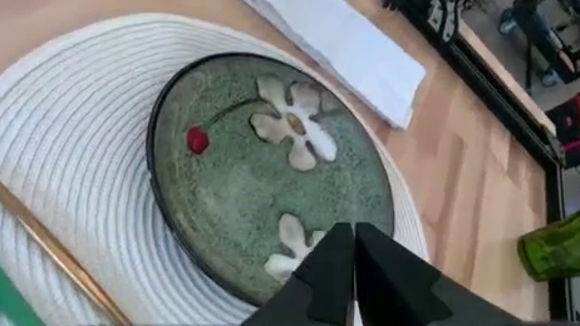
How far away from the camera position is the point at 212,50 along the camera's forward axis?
0.350m

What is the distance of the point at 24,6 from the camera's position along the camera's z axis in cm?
27.8

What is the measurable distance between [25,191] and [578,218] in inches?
21.03

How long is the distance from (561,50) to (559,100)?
0.411 m

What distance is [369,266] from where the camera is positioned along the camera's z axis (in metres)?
0.083

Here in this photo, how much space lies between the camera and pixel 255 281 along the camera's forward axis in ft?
0.848

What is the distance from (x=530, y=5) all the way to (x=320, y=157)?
3612 millimetres

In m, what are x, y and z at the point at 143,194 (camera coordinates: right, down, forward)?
(-0.092, 0.020, 0.261)

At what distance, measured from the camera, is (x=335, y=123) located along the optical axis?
37.6cm

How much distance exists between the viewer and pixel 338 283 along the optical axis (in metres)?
0.069

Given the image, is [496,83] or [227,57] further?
[496,83]

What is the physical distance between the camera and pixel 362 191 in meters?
0.358

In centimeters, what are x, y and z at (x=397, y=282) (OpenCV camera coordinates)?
(1.9, 2.1, 6.9)

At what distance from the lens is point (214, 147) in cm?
29.7

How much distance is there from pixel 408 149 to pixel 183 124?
0.270m

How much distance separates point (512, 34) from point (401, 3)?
386.6cm

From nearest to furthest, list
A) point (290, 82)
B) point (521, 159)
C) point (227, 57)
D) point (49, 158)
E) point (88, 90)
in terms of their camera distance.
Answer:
1. point (49, 158)
2. point (88, 90)
3. point (227, 57)
4. point (290, 82)
5. point (521, 159)

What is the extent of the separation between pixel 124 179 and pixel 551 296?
516 mm

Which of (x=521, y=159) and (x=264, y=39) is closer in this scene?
(x=264, y=39)

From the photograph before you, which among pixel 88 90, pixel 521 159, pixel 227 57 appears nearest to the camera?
pixel 88 90

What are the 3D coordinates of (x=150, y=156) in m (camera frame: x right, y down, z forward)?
(-0.083, -0.004, 0.248)

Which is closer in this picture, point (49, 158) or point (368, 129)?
point (49, 158)

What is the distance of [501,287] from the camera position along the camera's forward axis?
1.457 feet
